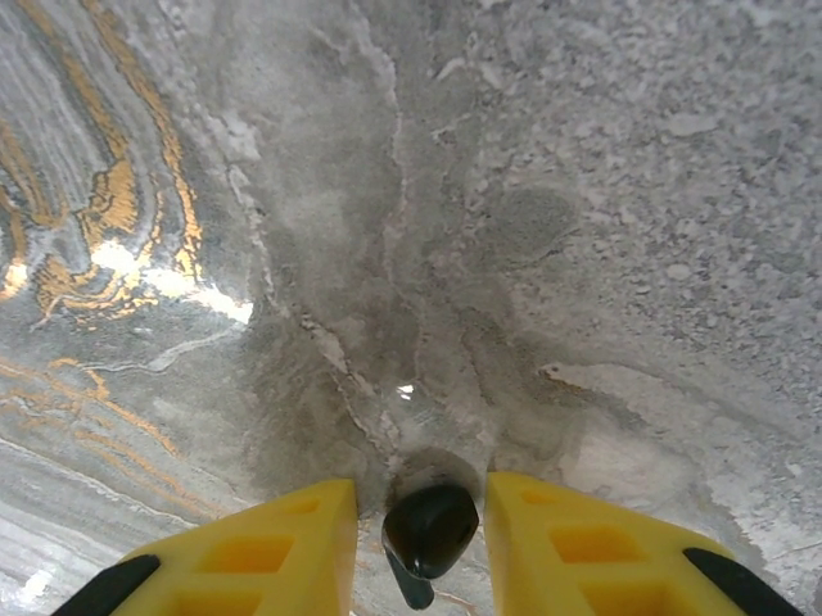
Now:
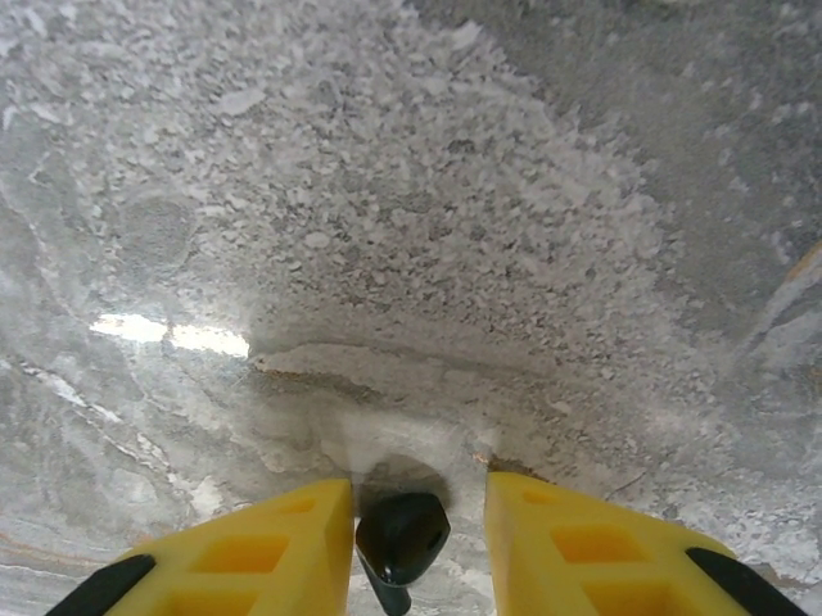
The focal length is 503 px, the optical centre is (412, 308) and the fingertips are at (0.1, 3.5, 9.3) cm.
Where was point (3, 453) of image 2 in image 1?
[225, 399]
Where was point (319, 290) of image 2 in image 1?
[651, 317]
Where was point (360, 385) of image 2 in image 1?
[632, 412]
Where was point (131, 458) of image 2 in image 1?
[361, 433]
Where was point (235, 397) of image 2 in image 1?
[507, 397]
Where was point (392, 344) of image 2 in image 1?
[685, 382]
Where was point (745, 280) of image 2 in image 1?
out of view
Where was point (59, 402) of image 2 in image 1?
[320, 362]
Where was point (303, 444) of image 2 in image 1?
[544, 454]
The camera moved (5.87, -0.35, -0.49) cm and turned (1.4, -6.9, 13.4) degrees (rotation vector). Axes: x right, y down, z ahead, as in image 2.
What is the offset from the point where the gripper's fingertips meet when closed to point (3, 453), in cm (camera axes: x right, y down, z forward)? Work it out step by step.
Same point in image 1: (225, 399)
Lens distortion: small
Corrected for the turn = (225, 399) rotated by (-1.4, 6.9, -13.4) degrees = (316, 441)
Parallax in x = 316 - 3 = 313 px
Pixels from centre = 316 - 412 = -96 px
Depth = (focal length * move right - pixels from centre * move ahead) / parallax = (503 * 5.87 - (-96) * (-0.49)) / 313 = (2952.61 - 47.04) / 313 = 2905.57 / 313 = 9.3 cm
Right of the camera = (x - centre x) * depth / focal length = (3 - 412) * 9.3 / 503 = -7.6 cm
Down from the camera = (y - centre y) * depth / focal length = (453 - 308) * 9.3 / 503 = 2.7 cm
From the fingertips = (right, down, depth) - fingertips = (-7.6, 2.7, 9.3) - (0.1, 3.5, 9.3) = (-7.7, -0.8, 0.0) cm
If I closed now, would that point be between the fingertips? no
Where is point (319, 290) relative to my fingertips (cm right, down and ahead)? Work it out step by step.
Same point in image 1: (651, 317)
Lens distortion: small
Corrected for the turn = (651, 317) rotated by (-1.4, 6.9, -13.4) degrees = (726, 263)
Parallax in x = 726 - 319 = 407 px
Pixels from centre = 726 - 412 = 314 px
Depth = (focal length * move right - pixels from centre * move ahead) / parallax = (503 * 5.87 - 314 * (-0.49)) / 407 = (2952.61 - (-153.86)) / 407 = 3106.47 / 407 = 7.6 cm
Right of the camera = (x - centre x) * depth / focal length = (319 - 412) * 7.6 / 503 = -1.4 cm
Down from the camera = (y - centre y) * depth / focal length = (290 - 308) * 7.6 / 503 = -0.3 cm
From the fingertips = (right, down, depth) - fingertips = (-1.4, -0.3, 7.6) - (0.1, 3.5, 9.3) = (-1.5, -3.8, -1.7) cm
If I closed now, would that point be between the fingertips? no
